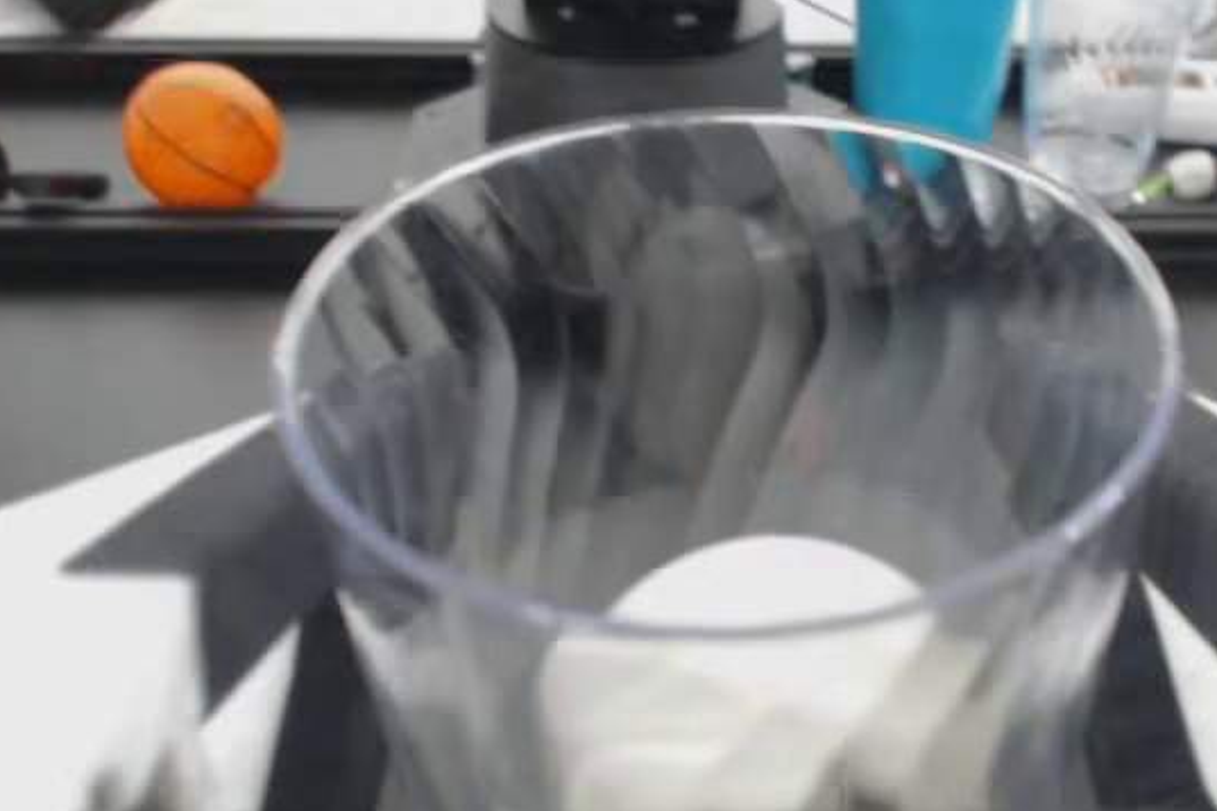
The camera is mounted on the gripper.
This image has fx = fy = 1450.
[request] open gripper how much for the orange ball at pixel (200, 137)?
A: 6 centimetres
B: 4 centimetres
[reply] A
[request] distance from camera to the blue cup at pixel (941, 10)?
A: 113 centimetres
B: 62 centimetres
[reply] B
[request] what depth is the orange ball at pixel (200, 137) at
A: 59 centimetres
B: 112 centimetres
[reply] A
